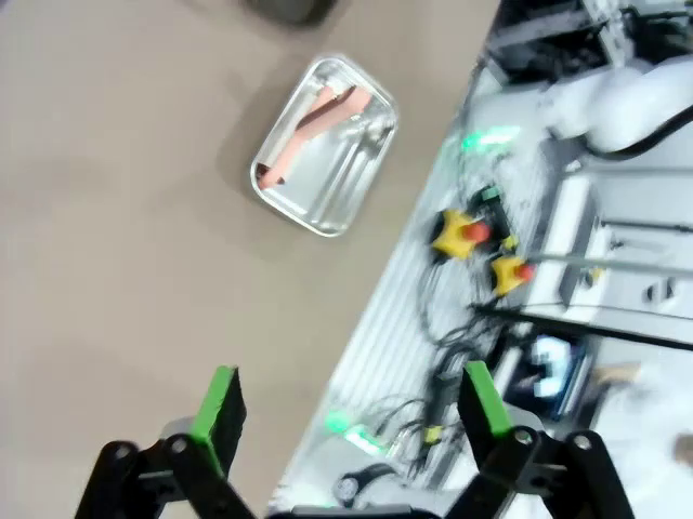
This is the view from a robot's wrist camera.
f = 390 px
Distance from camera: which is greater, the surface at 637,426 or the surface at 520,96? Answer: The surface at 637,426.
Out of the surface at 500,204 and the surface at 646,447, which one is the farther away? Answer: The surface at 646,447.
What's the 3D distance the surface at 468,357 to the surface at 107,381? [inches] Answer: ~30.6 in.
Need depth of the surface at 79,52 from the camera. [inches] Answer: ~11.6 in.
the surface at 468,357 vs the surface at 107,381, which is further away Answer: The surface at 468,357.
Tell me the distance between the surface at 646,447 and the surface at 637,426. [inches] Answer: ~3.7 in.
